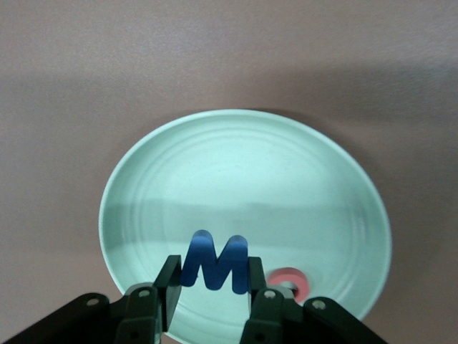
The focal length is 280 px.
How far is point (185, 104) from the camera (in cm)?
18.7
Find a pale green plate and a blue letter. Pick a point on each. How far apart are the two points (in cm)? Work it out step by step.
Pale green plate: pixel (244, 142), depth ≈ 18.5 cm
Blue letter: pixel (215, 261), depth ≈ 14.7 cm
Offset across the image ≈ 6.9 cm
Depth offset = 18.5 − 14.7 = 3.8 cm
Straight-line distance = √(offset across the image² + depth offset²) = √(6.9² + 3.8²) = 7.9 cm
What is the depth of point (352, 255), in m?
0.20
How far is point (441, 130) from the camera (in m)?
0.17
